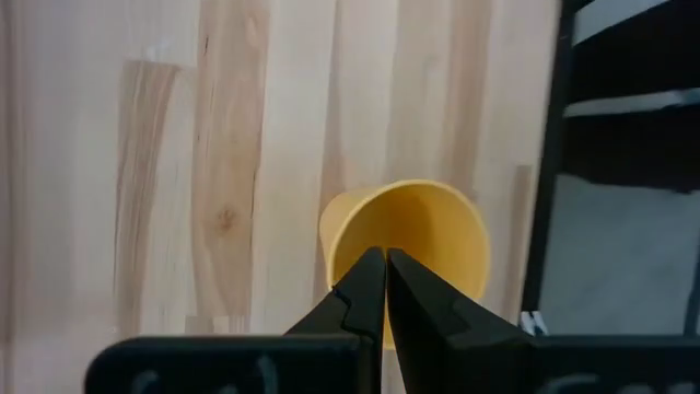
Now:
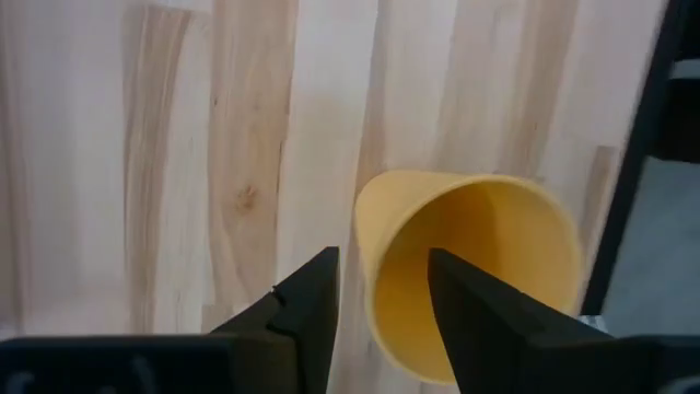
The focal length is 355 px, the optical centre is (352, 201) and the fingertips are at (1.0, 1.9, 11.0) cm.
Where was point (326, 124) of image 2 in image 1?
[292, 155]
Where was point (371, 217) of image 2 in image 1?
[331, 224]
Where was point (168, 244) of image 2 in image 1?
[155, 262]
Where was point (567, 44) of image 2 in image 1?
[483, 88]
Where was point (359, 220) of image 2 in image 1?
[322, 233]
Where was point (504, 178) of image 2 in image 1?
[425, 184]
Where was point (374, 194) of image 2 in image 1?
[335, 210]
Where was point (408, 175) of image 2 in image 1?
[360, 191]
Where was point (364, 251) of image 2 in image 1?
[327, 258]
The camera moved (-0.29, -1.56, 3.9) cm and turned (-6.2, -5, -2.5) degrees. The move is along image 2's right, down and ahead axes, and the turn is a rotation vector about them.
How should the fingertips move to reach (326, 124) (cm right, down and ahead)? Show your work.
Match in image 1: (292, 155)
Lens distortion: small
With the camera's turn undone = (292, 155) rotated by (6.2, 5, 2.5) degrees = (326, 114)
Shift in y = 114 − 124 = -10 px
Pixels from centre = 114 − 201 = -87 px
Depth = (focal length × move down − pixels from centre × move ahead) / shift = (355 × (-1.56) − (-87) × 3.9) / (-10) = (-553.8 − (-339.3)) / (-10) = -214.5 / (-10) = 21.4 cm
Right of the camera = (x − centre x) × depth / focal length = (326 − 352) × 21.4 / 355 = -1.6 cm
Down from the camera = (y − centre y) × depth / focal length = (124 − 201) × 21.4 / 355 = -4.6 cm
From the fingertips = (right, down, depth) − fingertips = (-1.6, -4.6, 21.4) − (1.0, 1.9, 11.0) = (-2.6, -6.5, 10.4) cm
Would closing now pinch that exact spot? no
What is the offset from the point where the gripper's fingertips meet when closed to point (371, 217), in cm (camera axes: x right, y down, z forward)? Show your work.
Match in image 1: (331, 224)
Lens distortion: small
With the camera's turn undone = (331, 224) rotated by (6.2, 5, 2.5) degrees = (362, 185)
Shift in y = 185 − 217 = -32 px
Pixels from centre = 185 − 201 = -16 px
Depth = (focal length × move down − pixels from centre × move ahead) / shift = (355 × (-1.56) − (-16) × 3.9) / (-32) = (-553.8 − (-62.4)) / (-32) = -491.4 / (-32) = 15.4 cm
Right of the camera = (x − centre x) × depth / focal length = (371 − 352) × 15.4 / 355 = 0.8 cm
Down from the camera = (y − centre y) × depth / focal length = (217 − 201) × 15.4 / 355 = 0.7 cm
From the fingertips = (right, down, depth) − fingertips = (0.8, 0.7, 15.4) − (1.0, 1.9, 11.0) = (-0.2, -1.2, 4.4) cm
Would closing now pinch that exact spot? no
